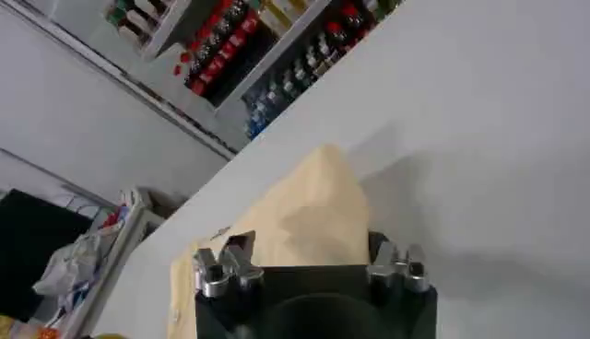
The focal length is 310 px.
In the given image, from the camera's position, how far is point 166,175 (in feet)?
8.371

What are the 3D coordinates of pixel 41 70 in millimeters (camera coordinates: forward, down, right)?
(1963, -682, -1669)

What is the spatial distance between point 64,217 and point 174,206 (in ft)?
4.939

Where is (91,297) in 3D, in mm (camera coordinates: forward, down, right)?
(974, 392, -667)

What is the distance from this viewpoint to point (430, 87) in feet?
0.855

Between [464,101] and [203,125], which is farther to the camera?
[203,125]

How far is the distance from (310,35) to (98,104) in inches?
65.11

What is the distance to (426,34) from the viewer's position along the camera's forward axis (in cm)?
30.7

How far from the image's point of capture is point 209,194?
1.823 ft

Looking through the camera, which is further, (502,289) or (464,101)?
(464,101)

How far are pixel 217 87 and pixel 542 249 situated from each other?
1336 millimetres

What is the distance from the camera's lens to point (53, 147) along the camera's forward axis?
7.899ft

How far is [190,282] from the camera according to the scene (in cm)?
41.1

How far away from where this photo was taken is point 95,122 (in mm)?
2215

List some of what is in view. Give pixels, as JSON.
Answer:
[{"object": "garment", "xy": [304, 216]}]

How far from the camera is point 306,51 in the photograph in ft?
4.361

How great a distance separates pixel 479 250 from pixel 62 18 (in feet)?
4.822

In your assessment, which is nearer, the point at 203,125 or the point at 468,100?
the point at 468,100
